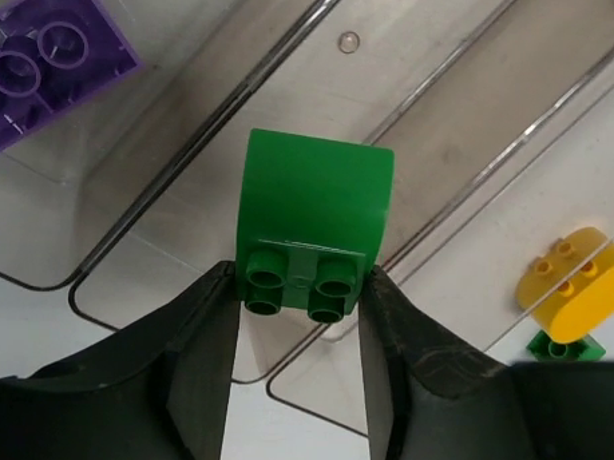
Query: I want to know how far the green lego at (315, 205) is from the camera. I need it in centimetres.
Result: approx. 10.9 cm
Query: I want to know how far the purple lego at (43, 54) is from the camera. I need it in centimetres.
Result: approx. 14.7 cm
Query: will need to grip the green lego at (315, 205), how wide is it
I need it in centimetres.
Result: approx. 3.1 cm
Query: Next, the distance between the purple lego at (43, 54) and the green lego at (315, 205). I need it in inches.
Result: approx. 3.8 in
